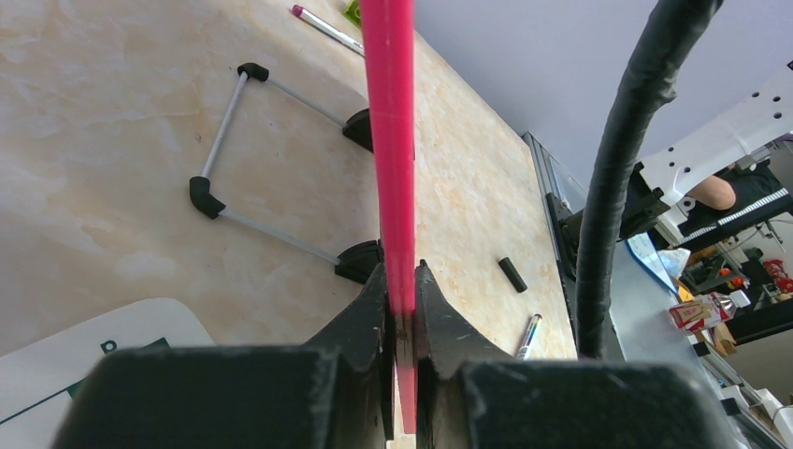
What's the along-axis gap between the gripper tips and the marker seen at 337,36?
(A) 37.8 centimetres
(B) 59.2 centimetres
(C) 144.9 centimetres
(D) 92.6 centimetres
(A)
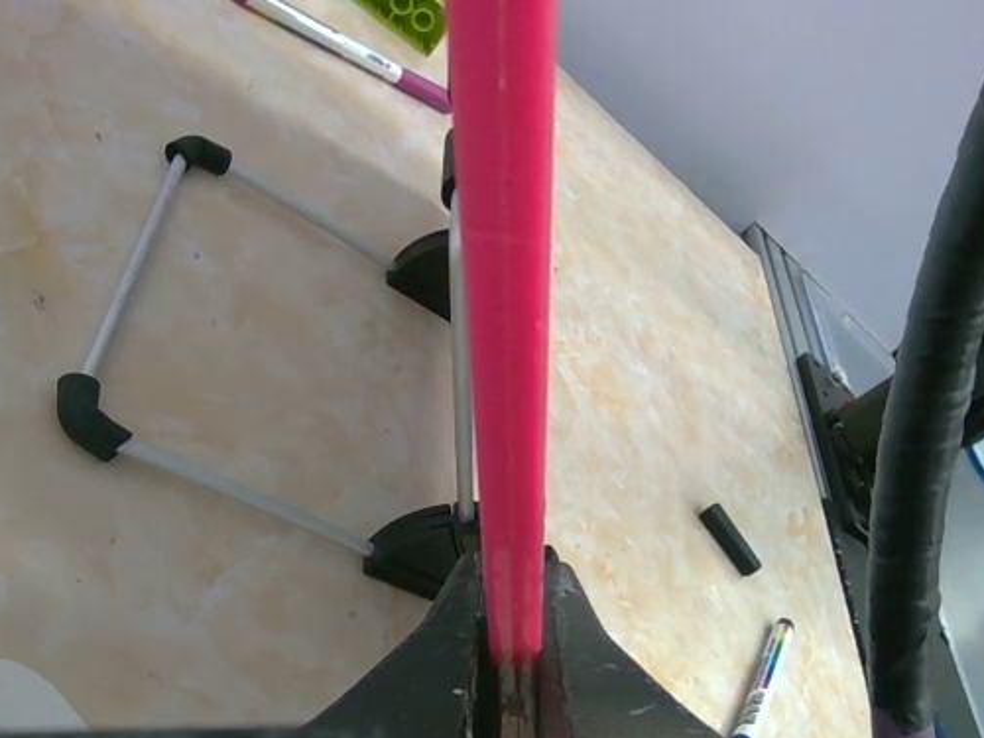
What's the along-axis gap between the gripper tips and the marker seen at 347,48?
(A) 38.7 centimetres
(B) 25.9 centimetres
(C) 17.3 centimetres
(A)
